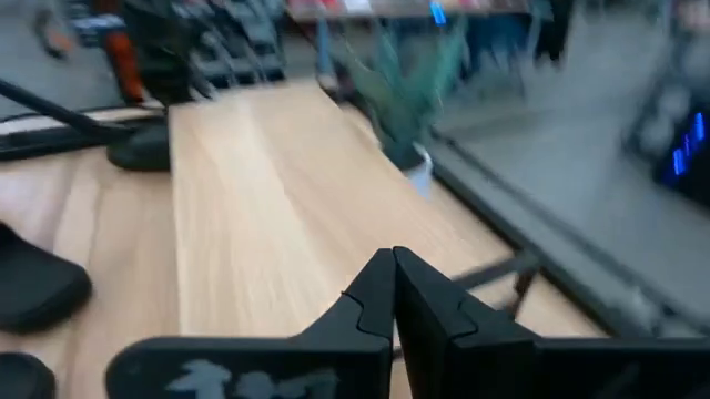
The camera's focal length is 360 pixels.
(1) How far off is pixel (x=356, y=172) from whoever took this picture (cm)?
Solution: 32.7
(2) Which is nearest the camera out of pixel (x=581, y=108) and pixel (x=614, y=218)?
Solution: pixel (x=614, y=218)
(3) Which object, pixel (x=606, y=320) or pixel (x=440, y=293), has more distance to the camera?
Solution: pixel (x=606, y=320)
(4) Work out how far pixel (x=494, y=317) is from the camera's viewpoint. Answer in cm.
Solution: 6.3
(5) Estimate the real-world distance between pixel (x=52, y=345) and pixel (x=494, y=317). Answer in cm.
Solution: 46.0
(6) How far is pixel (x=356, y=172) located from pixel (x=606, y=320) (cm)?
Solution: 29.0
(7) Measure pixel (x=581, y=108) to pixel (x=440, y=293), straight line. Answer in cm.
Solution: 314.3
